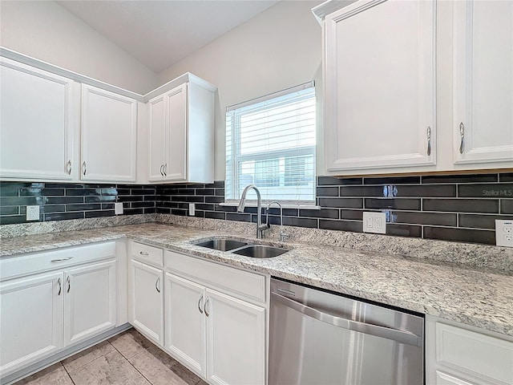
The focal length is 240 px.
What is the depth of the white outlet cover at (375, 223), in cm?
148.0
